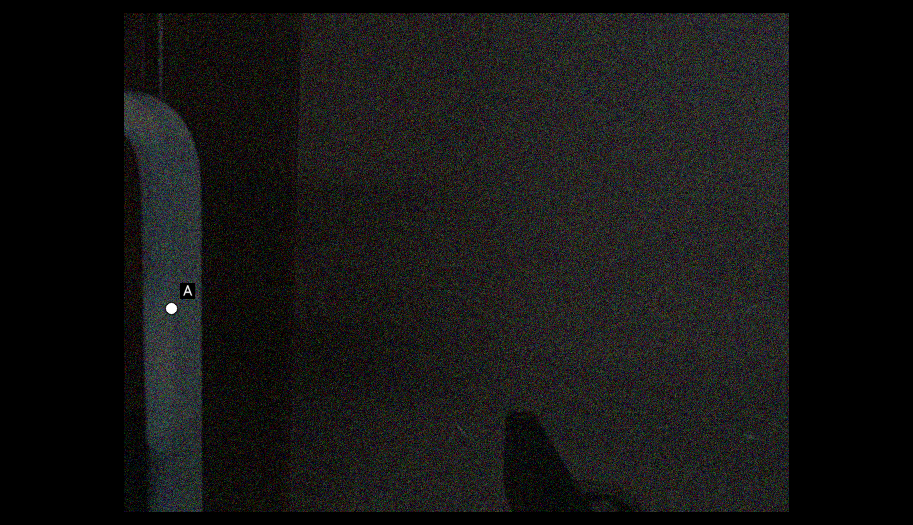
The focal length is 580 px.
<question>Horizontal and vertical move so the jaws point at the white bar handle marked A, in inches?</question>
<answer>left by 1.2 inches, up by 1.9 inches</answer>
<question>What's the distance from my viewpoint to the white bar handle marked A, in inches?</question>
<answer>4.8 inches</answer>
